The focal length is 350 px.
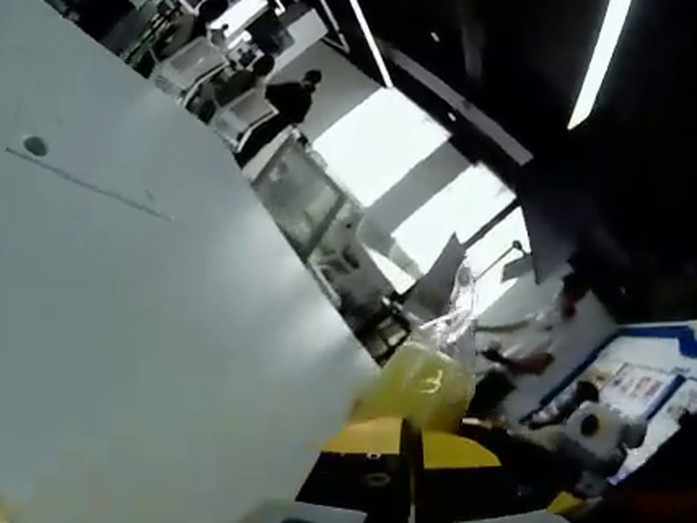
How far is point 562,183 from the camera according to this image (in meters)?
0.76

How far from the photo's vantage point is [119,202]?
0.37 m

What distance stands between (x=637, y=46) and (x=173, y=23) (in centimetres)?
323.1

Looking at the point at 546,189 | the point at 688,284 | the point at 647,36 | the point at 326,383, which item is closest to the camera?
the point at 326,383

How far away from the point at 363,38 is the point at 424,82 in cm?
161.5

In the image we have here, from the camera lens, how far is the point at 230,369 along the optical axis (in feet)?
1.19

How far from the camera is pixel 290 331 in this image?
559 millimetres

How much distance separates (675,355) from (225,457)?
2.82m

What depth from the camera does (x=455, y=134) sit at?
470.5 cm

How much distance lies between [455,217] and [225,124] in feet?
10.37

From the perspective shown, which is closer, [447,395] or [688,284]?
[447,395]

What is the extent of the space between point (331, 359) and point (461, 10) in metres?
3.34

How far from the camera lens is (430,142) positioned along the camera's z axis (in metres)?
4.80

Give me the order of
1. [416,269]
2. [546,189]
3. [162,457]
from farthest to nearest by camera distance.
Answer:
1. [416,269]
2. [546,189]
3. [162,457]

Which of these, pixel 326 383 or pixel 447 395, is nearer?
pixel 447 395

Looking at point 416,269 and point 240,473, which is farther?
point 416,269

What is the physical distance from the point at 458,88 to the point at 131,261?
440.7 centimetres

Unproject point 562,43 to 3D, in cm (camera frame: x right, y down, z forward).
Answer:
(158.3, -174.7, 190.5)

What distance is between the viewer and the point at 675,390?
50.95 inches

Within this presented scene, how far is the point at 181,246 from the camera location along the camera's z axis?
1.480 ft

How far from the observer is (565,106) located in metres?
2.48

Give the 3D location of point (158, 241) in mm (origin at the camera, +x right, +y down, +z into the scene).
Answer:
(-255, -25, 408)

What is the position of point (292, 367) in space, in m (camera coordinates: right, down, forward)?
(-0.084, 0.151, 0.477)
